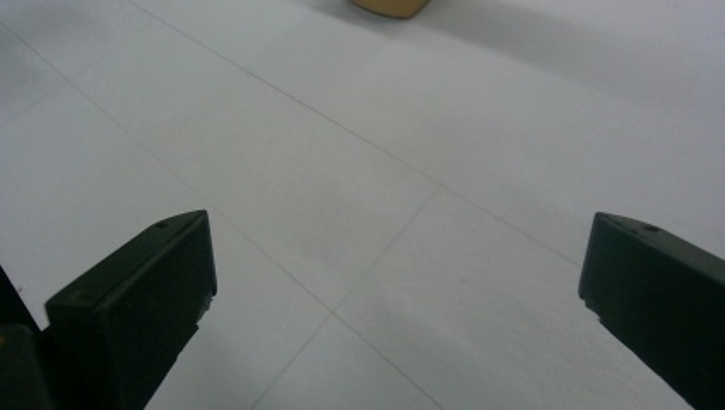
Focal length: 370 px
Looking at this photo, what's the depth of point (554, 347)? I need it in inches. 6.4 in.
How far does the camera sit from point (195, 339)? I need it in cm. Its depth is about 18.8 cm.
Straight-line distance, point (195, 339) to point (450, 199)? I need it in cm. Around 15.3 cm.
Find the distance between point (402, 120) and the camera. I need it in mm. Close to 238 mm.
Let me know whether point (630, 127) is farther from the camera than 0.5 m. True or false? False
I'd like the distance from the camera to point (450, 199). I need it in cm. Approximately 20.6 cm.
